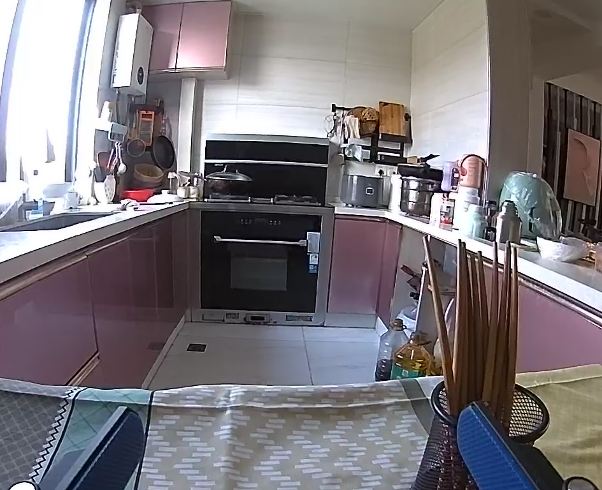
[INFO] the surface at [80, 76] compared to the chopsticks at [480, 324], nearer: chopsticks at [480, 324]
